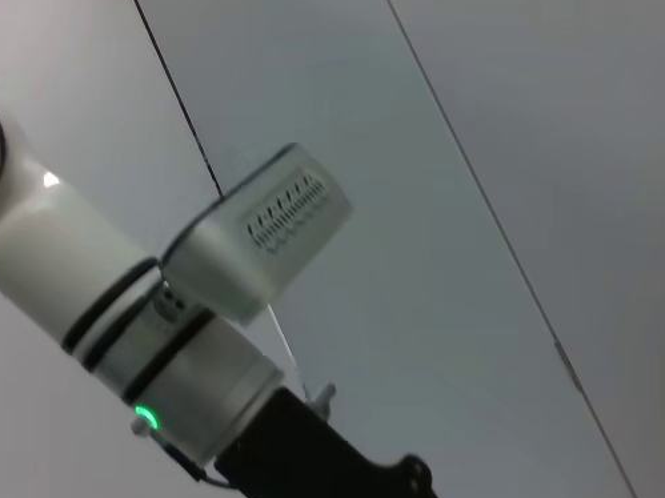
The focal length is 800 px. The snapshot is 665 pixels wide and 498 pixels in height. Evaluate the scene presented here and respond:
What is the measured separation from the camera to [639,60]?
597 mm

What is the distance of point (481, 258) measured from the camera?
760 millimetres

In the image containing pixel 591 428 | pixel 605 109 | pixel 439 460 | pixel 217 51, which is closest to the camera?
pixel 605 109

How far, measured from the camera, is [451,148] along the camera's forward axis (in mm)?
758

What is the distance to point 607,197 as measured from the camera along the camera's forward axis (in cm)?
64.2

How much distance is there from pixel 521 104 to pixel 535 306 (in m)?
0.181

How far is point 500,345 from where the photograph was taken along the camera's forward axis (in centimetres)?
76.6

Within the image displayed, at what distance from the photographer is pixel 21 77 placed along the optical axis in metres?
1.039

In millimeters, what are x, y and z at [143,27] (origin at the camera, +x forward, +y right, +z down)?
(1141, -263, -309)

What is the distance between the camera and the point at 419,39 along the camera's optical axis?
29.91 inches

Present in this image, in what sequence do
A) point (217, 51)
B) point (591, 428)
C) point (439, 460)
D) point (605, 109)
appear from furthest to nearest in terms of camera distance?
point (217, 51) > point (439, 460) > point (591, 428) > point (605, 109)

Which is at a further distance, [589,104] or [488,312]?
[488,312]

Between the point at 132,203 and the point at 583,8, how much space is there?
0.623 meters

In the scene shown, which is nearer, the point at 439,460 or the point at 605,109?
the point at 605,109

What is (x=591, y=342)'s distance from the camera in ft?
2.249

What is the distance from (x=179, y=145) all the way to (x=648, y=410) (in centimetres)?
69.4

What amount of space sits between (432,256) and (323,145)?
0.627 ft

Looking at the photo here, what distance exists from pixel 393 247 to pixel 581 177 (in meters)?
0.246

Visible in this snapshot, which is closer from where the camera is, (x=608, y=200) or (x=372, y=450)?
(x=608, y=200)

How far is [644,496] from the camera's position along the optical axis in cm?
67.9

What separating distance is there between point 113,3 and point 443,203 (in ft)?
2.027

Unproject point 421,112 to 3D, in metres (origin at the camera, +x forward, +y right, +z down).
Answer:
(0.777, 0.086, -0.132)

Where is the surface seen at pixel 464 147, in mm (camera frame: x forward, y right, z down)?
(746, 123, -95)
